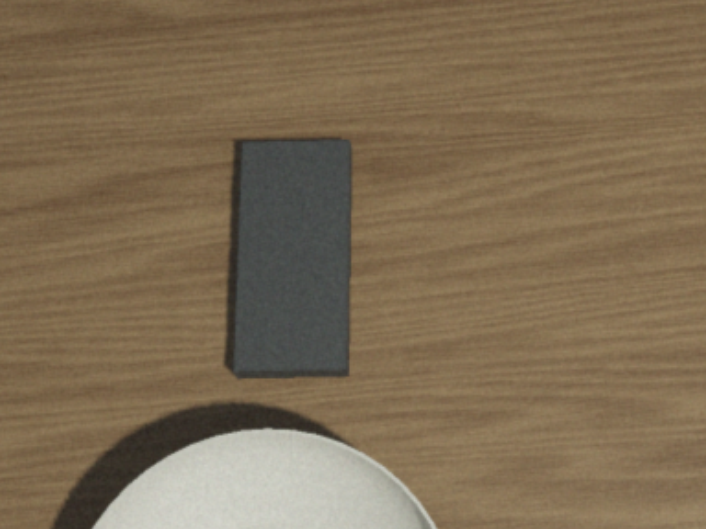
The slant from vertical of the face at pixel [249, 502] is 55°.
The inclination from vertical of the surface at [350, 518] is 55°.
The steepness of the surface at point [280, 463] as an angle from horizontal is 52°.
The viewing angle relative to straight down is 20°.
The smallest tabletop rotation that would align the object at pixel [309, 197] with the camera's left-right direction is 89°.
